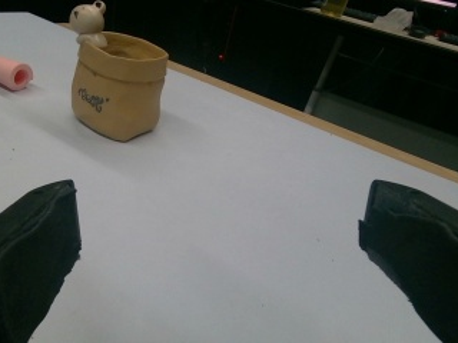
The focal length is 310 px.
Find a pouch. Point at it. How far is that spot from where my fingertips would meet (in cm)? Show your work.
Where the fingertips would meet: at (218, 195), depth ≈ 11.2 cm
Pouch: at (119, 86), depth ≈ 25.3 cm
Ahead = object depth − fingertip depth = 25.3 − 11.2 = 14.1 cm
Right of the fingertips ≈ -6.9 cm
Down from the fingertips ≈ -7.9 cm
Total distance = √(ahead² + right² + down²) = √(14.1² + (-6.9)² + (-7.9)²) = 17.6 cm
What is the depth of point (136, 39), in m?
0.296
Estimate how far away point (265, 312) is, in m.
0.171
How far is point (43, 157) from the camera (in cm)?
24.3
